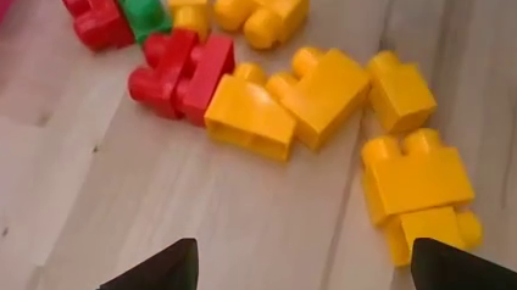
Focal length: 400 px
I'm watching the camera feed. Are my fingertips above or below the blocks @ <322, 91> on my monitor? Below.
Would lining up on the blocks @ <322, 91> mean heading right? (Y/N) Y
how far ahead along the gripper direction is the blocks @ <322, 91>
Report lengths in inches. 7.8 inches forward.
